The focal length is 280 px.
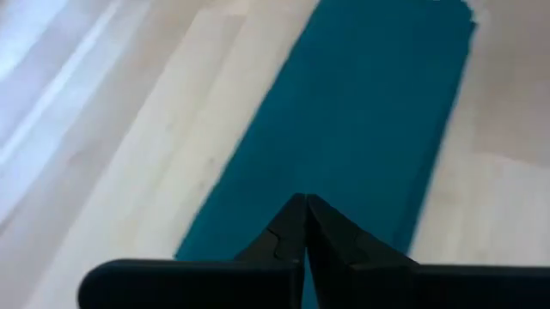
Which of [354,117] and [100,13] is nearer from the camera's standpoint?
[354,117]

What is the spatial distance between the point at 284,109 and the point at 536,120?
172mm

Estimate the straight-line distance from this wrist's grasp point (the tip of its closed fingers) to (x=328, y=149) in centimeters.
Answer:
8.9

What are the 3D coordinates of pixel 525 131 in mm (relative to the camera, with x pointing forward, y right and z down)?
(184, 166, -17)

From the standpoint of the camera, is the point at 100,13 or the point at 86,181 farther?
the point at 100,13

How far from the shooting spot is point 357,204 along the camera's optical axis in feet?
0.578

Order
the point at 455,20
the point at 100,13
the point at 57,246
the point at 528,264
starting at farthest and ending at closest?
1. the point at 100,13
2. the point at 455,20
3. the point at 57,246
4. the point at 528,264

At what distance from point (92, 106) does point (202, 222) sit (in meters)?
0.142

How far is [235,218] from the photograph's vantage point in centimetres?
18.0

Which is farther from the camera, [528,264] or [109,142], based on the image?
[109,142]

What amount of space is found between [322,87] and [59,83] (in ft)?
0.746

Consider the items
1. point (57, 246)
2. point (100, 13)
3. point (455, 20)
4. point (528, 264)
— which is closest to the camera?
point (528, 264)

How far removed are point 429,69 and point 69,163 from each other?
0.925 feet

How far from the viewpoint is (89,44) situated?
25.6 cm

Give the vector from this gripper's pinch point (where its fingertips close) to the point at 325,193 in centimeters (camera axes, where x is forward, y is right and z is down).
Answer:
(7.1, 2.1, 0.4)

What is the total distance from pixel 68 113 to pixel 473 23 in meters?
0.338

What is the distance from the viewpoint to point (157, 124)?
214mm

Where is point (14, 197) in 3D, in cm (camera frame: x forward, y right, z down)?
(20.3, -19.4, 3.0)

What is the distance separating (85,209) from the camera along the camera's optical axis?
0.194 meters

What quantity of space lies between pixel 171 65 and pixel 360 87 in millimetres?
157

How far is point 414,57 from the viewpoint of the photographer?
0.213 m

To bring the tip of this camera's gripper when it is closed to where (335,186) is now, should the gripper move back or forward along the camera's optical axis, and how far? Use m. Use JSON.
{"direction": "forward", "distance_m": 0.072}

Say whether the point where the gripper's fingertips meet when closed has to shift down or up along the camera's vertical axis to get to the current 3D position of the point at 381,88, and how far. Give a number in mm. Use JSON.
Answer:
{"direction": "up", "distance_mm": 70}

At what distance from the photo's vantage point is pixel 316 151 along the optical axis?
19.2 centimetres

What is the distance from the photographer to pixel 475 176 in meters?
0.176

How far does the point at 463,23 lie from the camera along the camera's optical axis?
0.221 meters

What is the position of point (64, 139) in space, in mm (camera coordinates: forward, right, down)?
(218, -168, -14)
